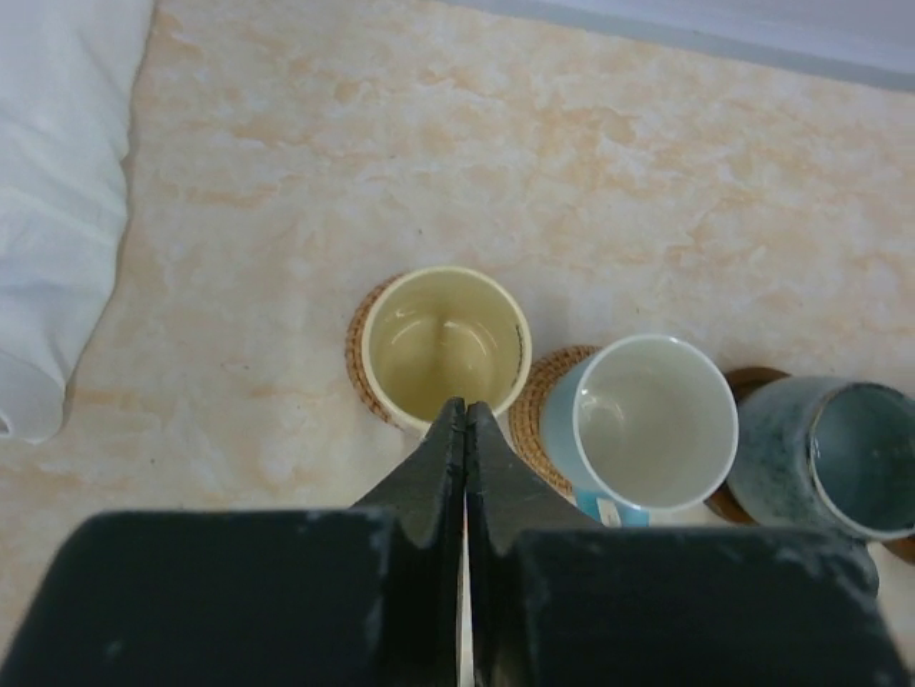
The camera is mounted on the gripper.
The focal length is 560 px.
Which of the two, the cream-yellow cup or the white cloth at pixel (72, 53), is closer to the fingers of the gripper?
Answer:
the cream-yellow cup
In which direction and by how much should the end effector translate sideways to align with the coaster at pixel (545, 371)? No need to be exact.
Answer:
right: 0.05 meters
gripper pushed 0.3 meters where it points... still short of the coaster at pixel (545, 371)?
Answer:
no
